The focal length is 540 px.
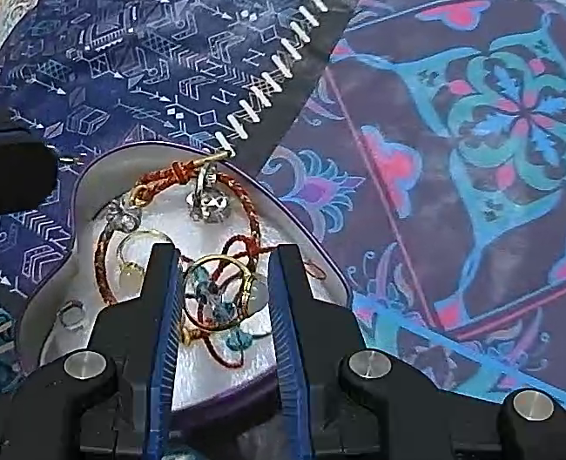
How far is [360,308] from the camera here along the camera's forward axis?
191 mm

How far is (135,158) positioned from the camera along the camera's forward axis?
18.4 centimetres

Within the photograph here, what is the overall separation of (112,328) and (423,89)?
0.178 metres

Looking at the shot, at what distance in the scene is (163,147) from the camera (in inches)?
7.24

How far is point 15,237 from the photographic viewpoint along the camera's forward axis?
7.89 inches

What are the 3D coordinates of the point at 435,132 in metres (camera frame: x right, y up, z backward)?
(0.064, 0.039, -0.217)

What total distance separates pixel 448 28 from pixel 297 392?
206 millimetres

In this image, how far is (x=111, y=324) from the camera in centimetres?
9.3

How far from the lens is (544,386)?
6.96 inches

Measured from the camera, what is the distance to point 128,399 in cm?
7.7

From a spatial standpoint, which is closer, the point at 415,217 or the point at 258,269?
the point at 258,269

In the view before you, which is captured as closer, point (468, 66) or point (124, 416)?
point (124, 416)

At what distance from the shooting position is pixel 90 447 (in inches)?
2.73

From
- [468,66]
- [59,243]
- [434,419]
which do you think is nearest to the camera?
[434,419]

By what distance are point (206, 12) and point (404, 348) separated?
0.589 ft

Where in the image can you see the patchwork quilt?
(495,95)

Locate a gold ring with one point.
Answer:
[239,282]

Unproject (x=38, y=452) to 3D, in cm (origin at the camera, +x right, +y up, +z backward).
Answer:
(-3.1, -3.1, -6.2)

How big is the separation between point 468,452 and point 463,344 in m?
0.122
